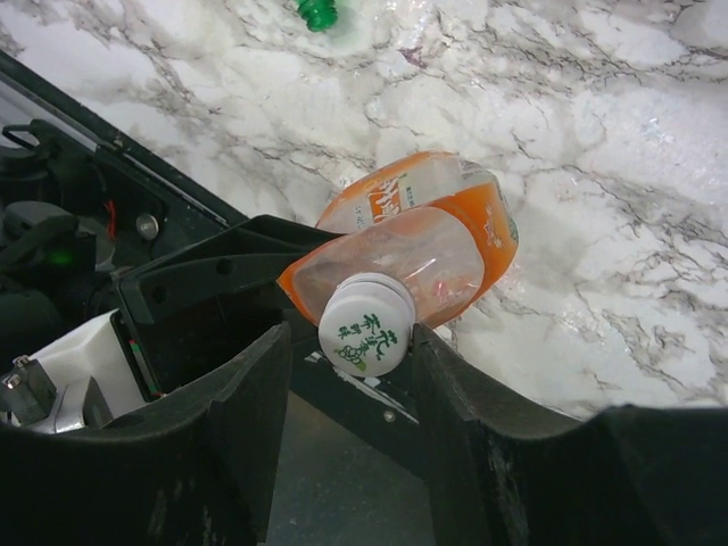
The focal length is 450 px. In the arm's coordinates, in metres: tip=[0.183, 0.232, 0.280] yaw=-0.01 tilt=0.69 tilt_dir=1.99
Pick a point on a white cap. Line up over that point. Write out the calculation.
White cap: pixel (367, 319)
Spot straight below the gripper: (461, 226)
Offset right in the picture ≈ 0.008 m (measured in the arm's xy plane; from this camera angle, the point appears left of the landing spot)
Offset up in the picture ≈ 0.007 m (measured in the arm's xy plane; from this camera angle, the point appears below the landing spot)
Picture right, in the arm's axes = (cos(yaw), sin(yaw)) = (cos(-0.01), sin(-0.01)) = (1.000, -0.010)
Picture up, in the arm's axes = (-sin(yaw), cos(yaw)) = (0.010, 1.000)
Move = offset right × picture right + offset up × picture up = 0.008 × (1.000, -0.010) + 0.007 × (0.010, 1.000) = (0.008, 0.007) m
New position = tip + move = (0.183, 0.232) + (0.008, 0.007) = (0.191, 0.239) m
Length of the move = √(0.008² + 0.007²) = 0.011 m
Lined up before the move (within 0.02 m)? 0.011 < 0.02, so yes
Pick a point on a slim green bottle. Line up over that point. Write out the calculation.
Slim green bottle: pixel (316, 23)
Spot straight below the gripper: (461, 226)
Offset right in the picture ≈ -0.115 m
Offset up in the picture ≈ 0.166 m
Picture right, in the arm's axes = (cos(yaw), sin(yaw)) = (cos(-0.01), sin(-0.01)) = (1.000, -0.010)
Picture up, in the arm's axes = (-sin(yaw), cos(yaw)) = (0.010, 1.000)
Move = offset right × picture right + offset up × picture up = -0.115 × (1.000, -0.010) + 0.166 × (0.010, 1.000) = (-0.113, 0.167) m
New position = tip + move = (0.183, 0.232) + (-0.113, 0.167) = (0.070, 0.399) m
Length of the move = √((-0.113)² + 0.167²) = 0.202 m
Lined up before the move (within 0.02 m)? 0.202 ≥ 0.02, so no
